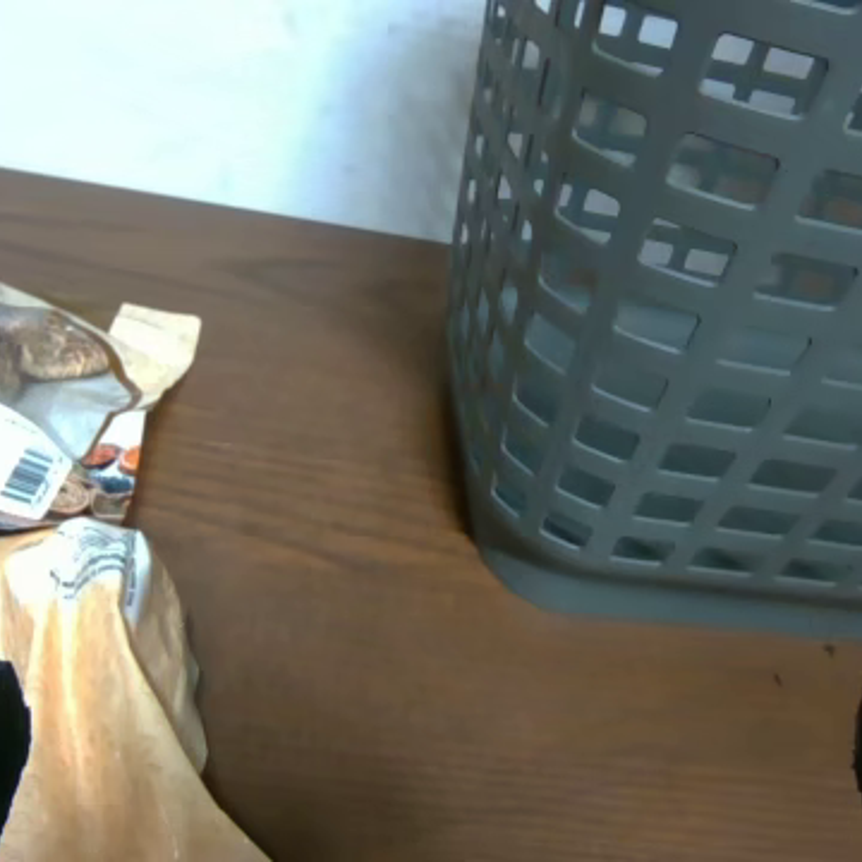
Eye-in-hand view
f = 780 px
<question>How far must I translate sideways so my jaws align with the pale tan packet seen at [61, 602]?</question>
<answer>Left by 0.092 meters</answer>
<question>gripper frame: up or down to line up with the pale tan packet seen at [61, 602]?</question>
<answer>Down</answer>
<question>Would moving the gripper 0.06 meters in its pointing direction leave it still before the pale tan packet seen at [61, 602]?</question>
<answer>Yes</answer>
